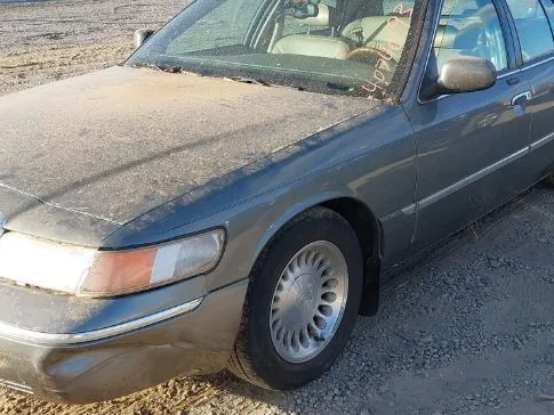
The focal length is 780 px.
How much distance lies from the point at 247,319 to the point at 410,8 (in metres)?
1.81

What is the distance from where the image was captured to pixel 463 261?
172 inches

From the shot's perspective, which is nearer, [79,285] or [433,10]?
[79,285]

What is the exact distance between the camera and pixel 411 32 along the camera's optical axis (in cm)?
362

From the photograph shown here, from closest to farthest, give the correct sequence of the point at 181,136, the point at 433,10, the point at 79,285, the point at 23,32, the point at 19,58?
the point at 79,285, the point at 181,136, the point at 433,10, the point at 19,58, the point at 23,32

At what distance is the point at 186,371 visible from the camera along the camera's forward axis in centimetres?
266

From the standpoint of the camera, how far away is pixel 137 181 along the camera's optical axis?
2.66m

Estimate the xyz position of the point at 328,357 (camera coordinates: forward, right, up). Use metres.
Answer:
(3.20, 0.21, -0.61)

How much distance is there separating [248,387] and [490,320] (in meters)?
1.27

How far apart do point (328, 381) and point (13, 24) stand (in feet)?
41.9

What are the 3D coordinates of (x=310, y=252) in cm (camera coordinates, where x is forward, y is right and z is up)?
(301, 13, -17)

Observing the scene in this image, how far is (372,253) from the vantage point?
3.36 meters

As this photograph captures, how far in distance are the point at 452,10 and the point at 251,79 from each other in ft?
3.50

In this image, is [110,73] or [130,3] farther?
[130,3]

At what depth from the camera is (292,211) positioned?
281cm

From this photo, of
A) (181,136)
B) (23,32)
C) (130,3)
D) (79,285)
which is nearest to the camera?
(79,285)

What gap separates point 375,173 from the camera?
10.5 feet

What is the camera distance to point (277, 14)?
4.11m

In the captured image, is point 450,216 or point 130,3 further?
point 130,3

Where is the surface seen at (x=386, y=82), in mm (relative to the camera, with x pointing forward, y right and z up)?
(3477, 488, 557)

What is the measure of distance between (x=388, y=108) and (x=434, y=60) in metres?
0.45

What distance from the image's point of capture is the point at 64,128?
3.17m

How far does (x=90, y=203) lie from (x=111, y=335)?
451 millimetres
